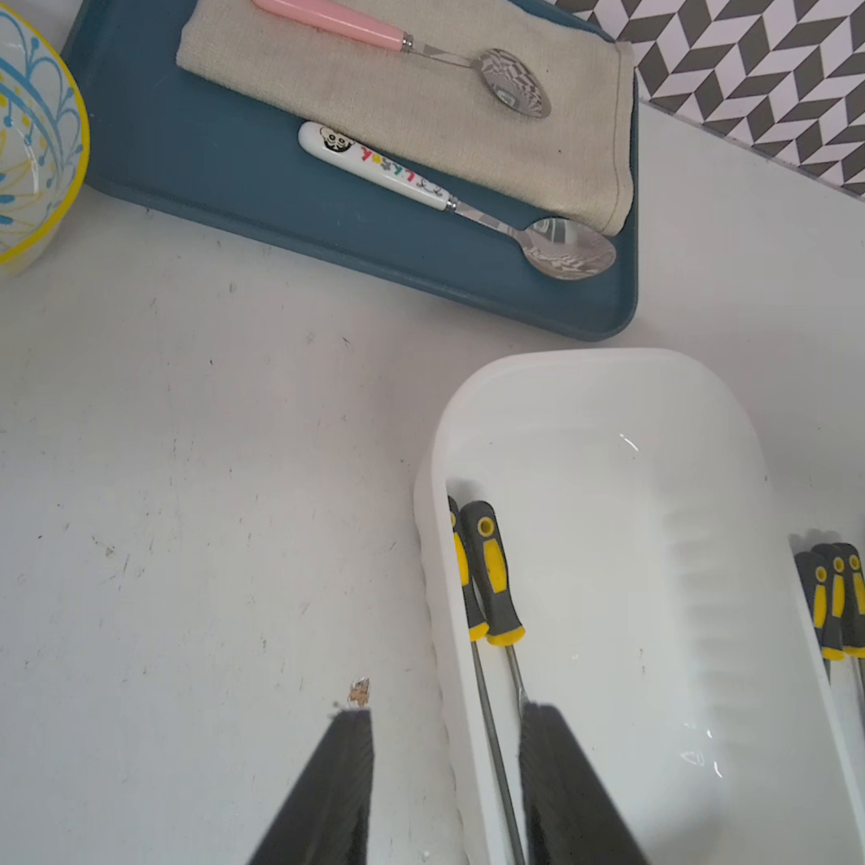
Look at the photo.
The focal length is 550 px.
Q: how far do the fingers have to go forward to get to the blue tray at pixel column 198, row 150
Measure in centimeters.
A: The blue tray at pixel column 198, row 150: 24.9 cm.
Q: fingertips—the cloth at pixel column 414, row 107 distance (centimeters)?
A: My estimate: 31.5 cm.
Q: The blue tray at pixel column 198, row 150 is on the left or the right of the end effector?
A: The blue tray at pixel column 198, row 150? left.
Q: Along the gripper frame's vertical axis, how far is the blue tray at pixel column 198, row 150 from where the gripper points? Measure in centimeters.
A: It's 7.0 cm up.
